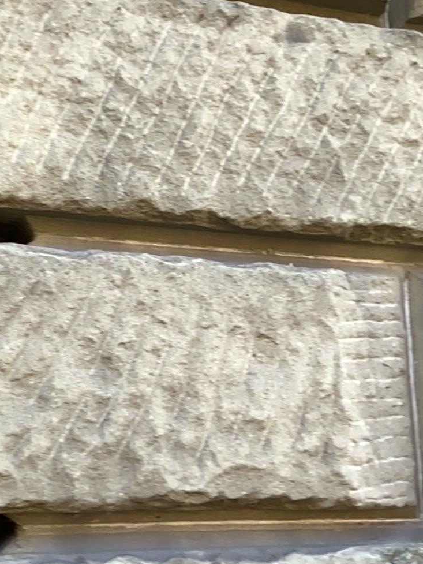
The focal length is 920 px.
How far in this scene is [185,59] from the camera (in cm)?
170

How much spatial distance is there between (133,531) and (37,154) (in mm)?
666

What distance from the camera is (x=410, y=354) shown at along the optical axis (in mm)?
1881

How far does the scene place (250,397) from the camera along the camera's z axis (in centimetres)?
161

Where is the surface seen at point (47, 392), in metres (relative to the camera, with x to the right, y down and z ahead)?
(-0.27, 0.18, 1.47)

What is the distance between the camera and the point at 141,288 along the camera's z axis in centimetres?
156

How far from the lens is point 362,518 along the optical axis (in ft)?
5.70

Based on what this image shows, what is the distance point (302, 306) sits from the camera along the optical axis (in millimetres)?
1683

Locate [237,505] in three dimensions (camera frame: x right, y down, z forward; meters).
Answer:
(0.04, 0.39, 1.63)

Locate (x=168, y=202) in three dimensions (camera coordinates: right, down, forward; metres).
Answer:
(-0.08, -0.14, 1.64)

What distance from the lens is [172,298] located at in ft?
5.19

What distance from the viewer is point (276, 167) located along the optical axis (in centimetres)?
174

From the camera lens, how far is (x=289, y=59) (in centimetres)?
179
